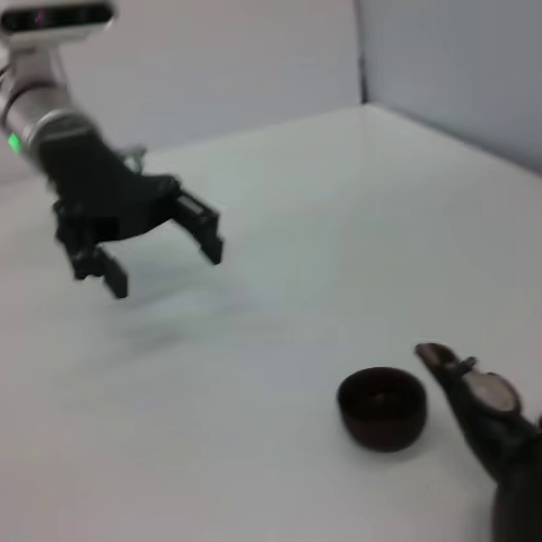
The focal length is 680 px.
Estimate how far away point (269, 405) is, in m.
0.443
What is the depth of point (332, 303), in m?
0.546
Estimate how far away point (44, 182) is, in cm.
89.4
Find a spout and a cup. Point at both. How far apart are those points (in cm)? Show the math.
Spout: at (465, 387), depth ≈ 28.6 cm
Cup: at (383, 407), depth ≈ 41.3 cm
Gap across the image ≈ 3.6 cm
Depth gap = 41.3 − 28.6 = 12.7 cm
Distance = √(gap across the image² + depth gap²) = √(3.6² + 12.7²) = 13.2 cm
